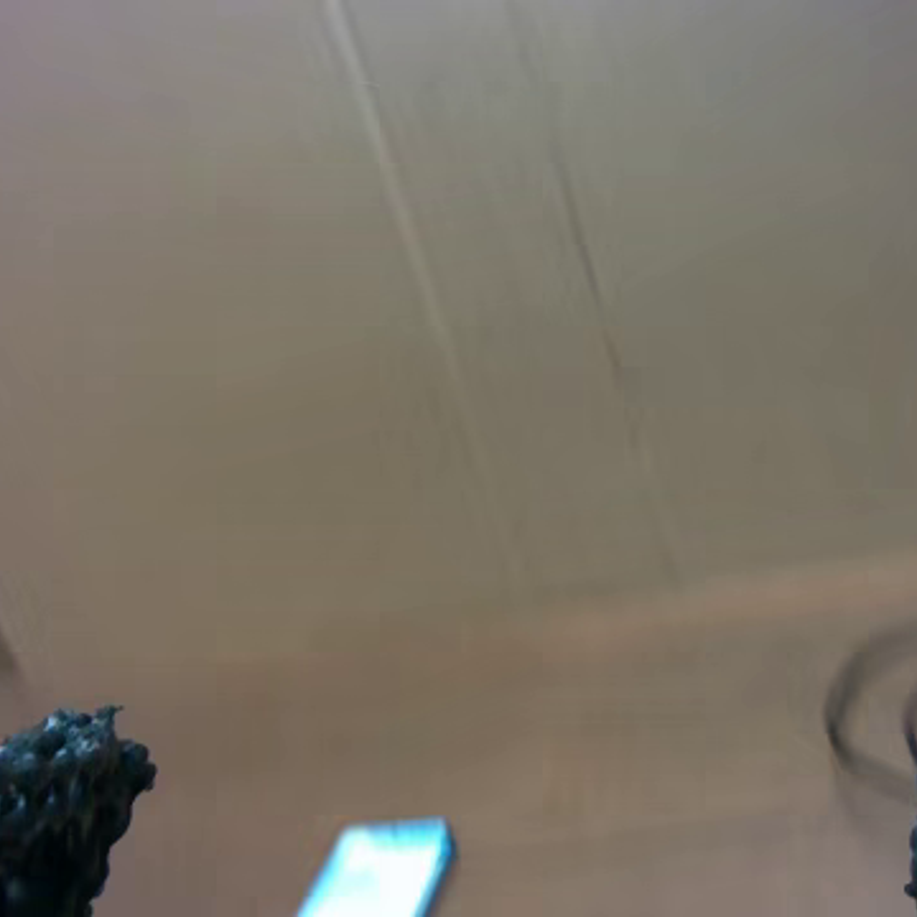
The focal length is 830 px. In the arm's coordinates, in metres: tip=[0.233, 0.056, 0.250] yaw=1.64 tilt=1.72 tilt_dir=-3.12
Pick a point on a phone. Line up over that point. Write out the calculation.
Phone: at (380, 877)
Spot straight below the gripper: below the picture
Gap right in the picture ≈ -0.171 m
Gap up in the picture ≈ 0.291 m
Picture right, in the arm's axes = (cos(yaw), sin(yaw)) = (cos(1.64), sin(1.64)) = (-0.069, 0.998)
Picture up, in the arm's axes = (-sin(yaw), cos(yaw)) = (-0.998, -0.069)
Move = gap right × picture right + gap up × picture up = -0.171 × (-0.069, 0.998) + 0.291 × (-0.998, -0.069) = (-0.279, -0.191) m
Target = tip + move = (0.233, 0.056) + (-0.279, -0.191) = (-0.046, -0.135) m
Distance to move = √((-0.279)² + (-0.191)²) = 0.338 m
Lined up before the move (within 0.02 m)? 0.338 ≥ 0.02, so no
